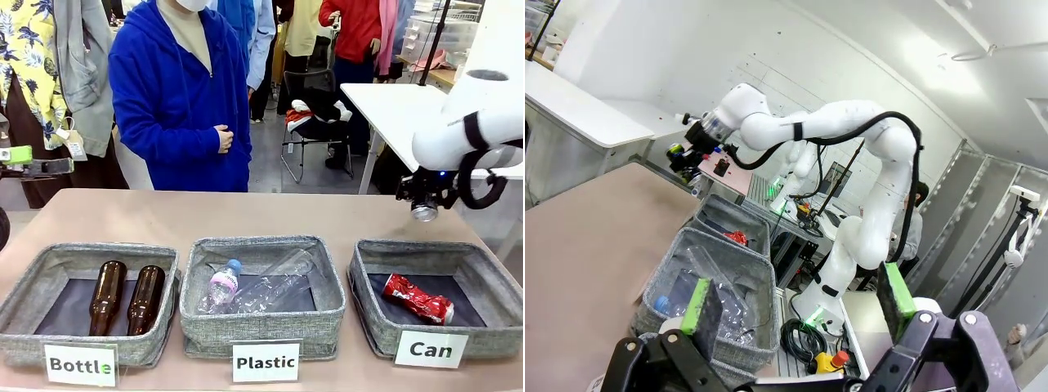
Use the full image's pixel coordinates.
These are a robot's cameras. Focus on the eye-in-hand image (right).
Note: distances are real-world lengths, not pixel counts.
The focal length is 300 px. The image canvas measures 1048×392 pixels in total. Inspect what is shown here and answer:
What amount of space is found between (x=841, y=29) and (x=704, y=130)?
131.82 inches

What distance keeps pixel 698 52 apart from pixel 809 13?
1.510 m

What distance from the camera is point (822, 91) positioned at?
142.97 inches

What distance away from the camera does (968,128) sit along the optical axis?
11.268 ft

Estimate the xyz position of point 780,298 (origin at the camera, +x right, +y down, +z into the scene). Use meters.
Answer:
(-0.019, 0.357, 1.042)

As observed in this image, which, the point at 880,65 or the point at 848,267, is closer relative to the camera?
the point at 848,267

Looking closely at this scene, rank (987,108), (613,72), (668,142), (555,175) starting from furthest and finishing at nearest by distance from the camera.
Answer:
(668,142) → (987,108) → (613,72) → (555,175)

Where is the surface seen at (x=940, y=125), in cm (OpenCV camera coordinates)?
(223.1, -109.0, 380.4)

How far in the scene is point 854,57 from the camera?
3.493 meters

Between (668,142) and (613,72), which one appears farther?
(668,142)

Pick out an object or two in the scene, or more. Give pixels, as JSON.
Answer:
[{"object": "red can", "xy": [738, 239]}]

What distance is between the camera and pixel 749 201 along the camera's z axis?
2.041m

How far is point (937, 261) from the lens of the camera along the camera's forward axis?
3218 mm

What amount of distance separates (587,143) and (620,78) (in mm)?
1346

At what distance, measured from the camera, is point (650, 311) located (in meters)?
0.358

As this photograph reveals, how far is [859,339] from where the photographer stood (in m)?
0.952

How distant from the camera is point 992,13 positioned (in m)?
1.423

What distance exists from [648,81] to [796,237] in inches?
85.88
